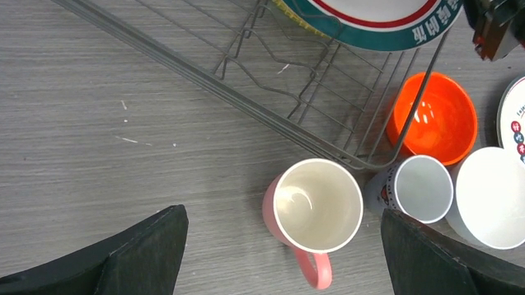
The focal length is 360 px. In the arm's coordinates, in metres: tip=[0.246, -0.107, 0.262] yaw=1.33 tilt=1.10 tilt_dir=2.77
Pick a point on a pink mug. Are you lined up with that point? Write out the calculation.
Pink mug: pixel (320, 207)
Where the gripper would land if lowered straight down: (226, 234)
Offset right in the picture ≈ 0.097 m
Offset up in the picture ≈ 0.029 m
Picture right, in the arm's axes = (cos(yaw), sin(yaw)) = (cos(1.33), sin(1.33)) = (0.238, 0.971)
Picture up, in the arm's axes = (-sin(yaw), cos(yaw)) = (-0.971, 0.238)
Move = offset right × picture right + offset up × picture up = 0.097 × (0.238, 0.971) + 0.029 × (-0.971, 0.238) = (-0.005, 0.101) m
New position = tip + move = (0.246, -0.107) + (-0.005, 0.101) = (0.241, -0.006) m
Length of the move = √((-0.005)² + 0.101²) = 0.101 m
Lined up (within 0.02 m)? 0.101 ≥ 0.02, so no
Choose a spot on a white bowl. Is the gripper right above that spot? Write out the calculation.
White bowl: pixel (494, 197)
Where the gripper would land if lowered straight down: (226, 234)
Offset right in the picture ≈ 0.316 m
Offset up in the picture ≈ 0.045 m
Picture right, in the arm's axes = (cos(yaw), sin(yaw)) = (cos(1.33), sin(1.33)) = (0.238, 0.971)
Picture up, in the arm's axes = (-sin(yaw), cos(yaw)) = (-0.971, 0.238)
Move = offset right × picture right + offset up × picture up = 0.316 × (0.238, 0.971) + 0.045 × (-0.971, 0.238) = (0.032, 0.318) m
New position = tip + move = (0.246, -0.107) + (0.032, 0.318) = (0.278, 0.211) m
Length of the move = √(0.032² + 0.318²) = 0.320 m
Lined up (within 0.02 m)? 0.320 ≥ 0.02, so no
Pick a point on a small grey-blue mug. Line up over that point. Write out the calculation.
Small grey-blue mug: pixel (422, 188)
Where the gripper would land if lowered straight down: (226, 234)
Offset right in the picture ≈ 0.195 m
Offset up in the picture ≈ 0.047 m
Picture right, in the arm's axes = (cos(yaw), sin(yaw)) = (cos(1.33), sin(1.33)) = (0.238, 0.971)
Picture up, in the arm's axes = (-sin(yaw), cos(yaw)) = (-0.971, 0.238)
Move = offset right × picture right + offset up × picture up = 0.195 × (0.238, 0.971) + 0.047 × (-0.971, 0.238) = (0.001, 0.201) m
New position = tip + move = (0.246, -0.107) + (0.001, 0.201) = (0.247, 0.094) m
Length of the move = √(0.001² + 0.201²) = 0.201 m
Lined up already (within 0.02 m)? 0.201 ≥ 0.02, so no
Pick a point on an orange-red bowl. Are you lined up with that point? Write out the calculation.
Orange-red bowl: pixel (433, 119)
Where the gripper would land if lowered straight down: (226, 234)
Offset right in the picture ≈ 0.246 m
Offset up in the picture ≈ 0.141 m
Picture right, in the arm's axes = (cos(yaw), sin(yaw)) = (cos(1.33), sin(1.33)) = (0.238, 0.971)
Picture up, in the arm's axes = (-sin(yaw), cos(yaw)) = (-0.971, 0.238)
Move = offset right × picture right + offset up × picture up = 0.246 × (0.238, 0.971) + 0.141 × (-0.971, 0.238) = (-0.078, 0.272) m
New position = tip + move = (0.246, -0.107) + (-0.078, 0.272) = (0.168, 0.165) m
Length of the move = √((-0.078)² + 0.272²) = 0.283 m
Lined up (within 0.02 m)? 0.283 ≥ 0.02, so no
